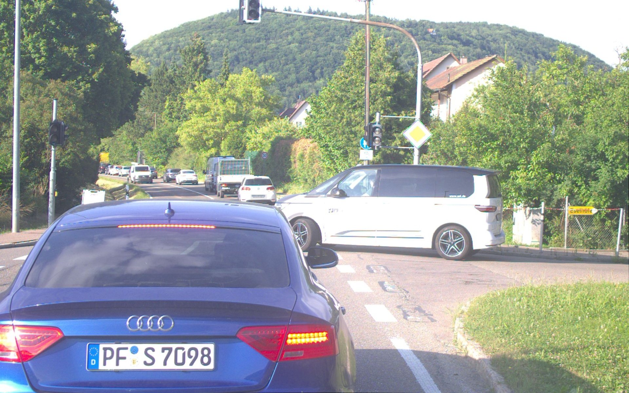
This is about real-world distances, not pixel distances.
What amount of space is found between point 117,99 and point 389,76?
24.5 m

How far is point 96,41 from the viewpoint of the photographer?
70357 millimetres

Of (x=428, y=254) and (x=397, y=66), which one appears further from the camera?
(x=397, y=66)

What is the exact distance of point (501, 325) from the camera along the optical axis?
425 inches

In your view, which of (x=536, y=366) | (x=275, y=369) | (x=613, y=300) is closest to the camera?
(x=275, y=369)

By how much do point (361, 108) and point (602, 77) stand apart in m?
25.6

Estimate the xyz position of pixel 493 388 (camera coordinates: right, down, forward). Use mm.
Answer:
(1344, 1450, 8346)

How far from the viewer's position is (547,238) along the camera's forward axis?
27.9 meters

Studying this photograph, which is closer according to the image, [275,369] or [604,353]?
[275,369]

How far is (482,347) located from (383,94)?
143 feet

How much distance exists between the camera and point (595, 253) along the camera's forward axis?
2661 centimetres

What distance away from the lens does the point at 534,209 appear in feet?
92.7

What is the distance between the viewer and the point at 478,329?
10.3 meters

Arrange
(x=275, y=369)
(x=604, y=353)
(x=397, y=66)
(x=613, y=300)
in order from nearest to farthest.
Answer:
(x=275, y=369)
(x=604, y=353)
(x=613, y=300)
(x=397, y=66)

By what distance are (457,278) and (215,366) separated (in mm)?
13709

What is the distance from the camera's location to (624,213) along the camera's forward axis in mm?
27782

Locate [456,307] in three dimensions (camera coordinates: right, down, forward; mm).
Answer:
(1758, 1384, 13666)

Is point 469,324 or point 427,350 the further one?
point 469,324

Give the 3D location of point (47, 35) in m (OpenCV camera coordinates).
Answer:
(-16.04, -9.43, 68.02)

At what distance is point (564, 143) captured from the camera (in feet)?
93.0

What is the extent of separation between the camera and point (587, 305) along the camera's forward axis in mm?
12726

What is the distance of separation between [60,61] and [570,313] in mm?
60963

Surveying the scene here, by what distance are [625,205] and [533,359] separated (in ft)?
64.3
